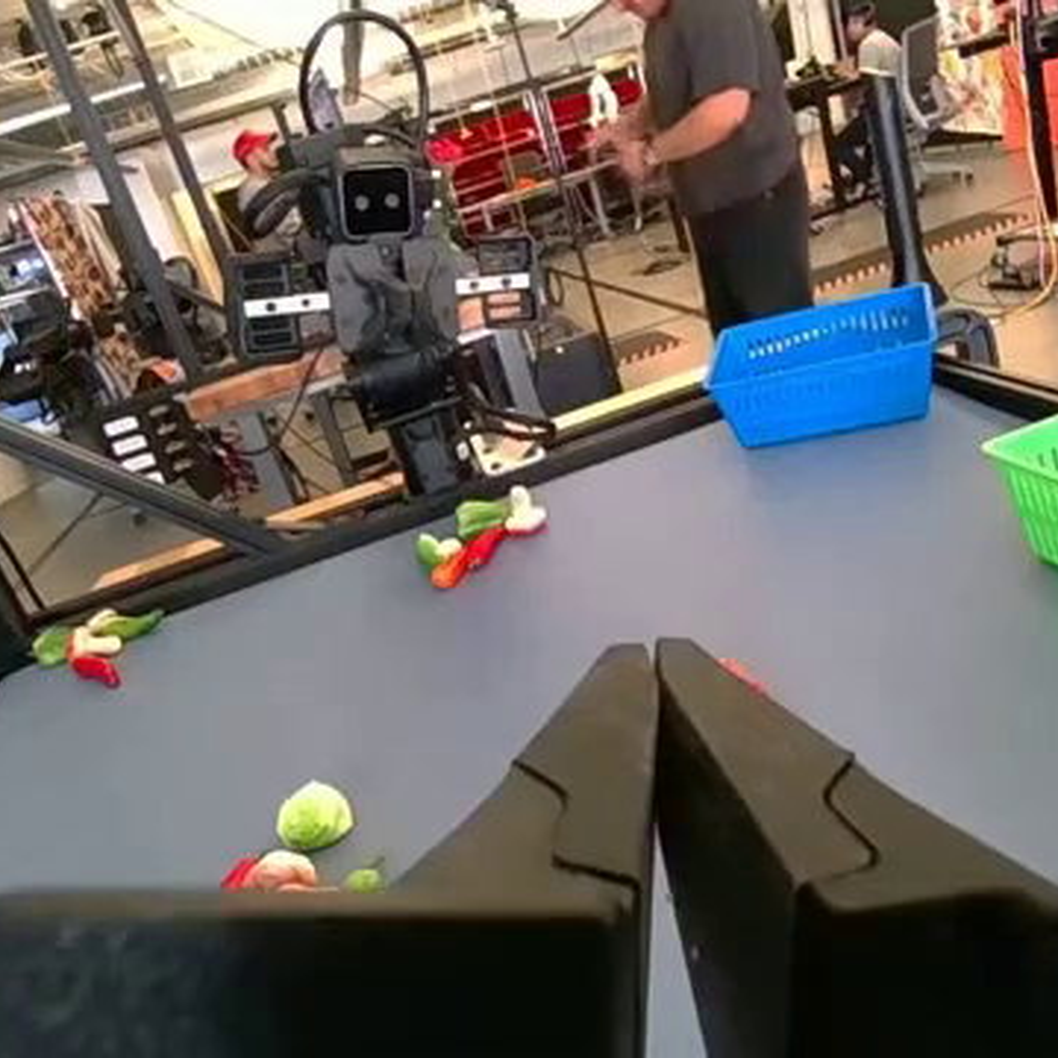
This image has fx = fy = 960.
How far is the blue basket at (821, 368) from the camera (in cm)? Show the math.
Real span ≈ 14.4 cm
Opposite edges: (706, 389), (932, 348)
Span in the image = √((932 - 706)² + (389 - 348)²) = 230 px
Depth = focal length · real span / span in the image = 960 · 14.4 / 230 = 60.1 cm
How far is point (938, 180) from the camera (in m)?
4.391
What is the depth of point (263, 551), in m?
0.744
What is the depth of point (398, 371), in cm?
70.4
